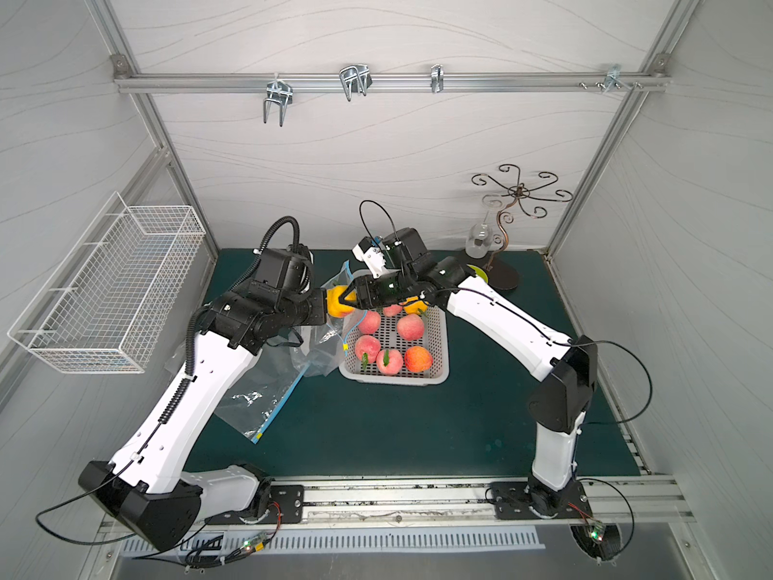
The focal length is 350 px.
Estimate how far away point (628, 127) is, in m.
0.91
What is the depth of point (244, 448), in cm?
82.9
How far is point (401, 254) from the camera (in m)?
0.63
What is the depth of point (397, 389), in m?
0.92
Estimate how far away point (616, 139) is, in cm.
93.1
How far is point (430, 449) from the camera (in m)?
0.83
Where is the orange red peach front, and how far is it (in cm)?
(418, 359), 90.3 cm
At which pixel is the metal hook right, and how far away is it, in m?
(612, 80), 0.780 m
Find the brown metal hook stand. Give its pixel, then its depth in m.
(501, 275), 1.141 m
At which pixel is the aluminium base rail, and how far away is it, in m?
(424, 499), 0.765 m
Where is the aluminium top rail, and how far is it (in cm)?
(635, 81), 80.9 cm
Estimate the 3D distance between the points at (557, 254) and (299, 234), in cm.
101.8
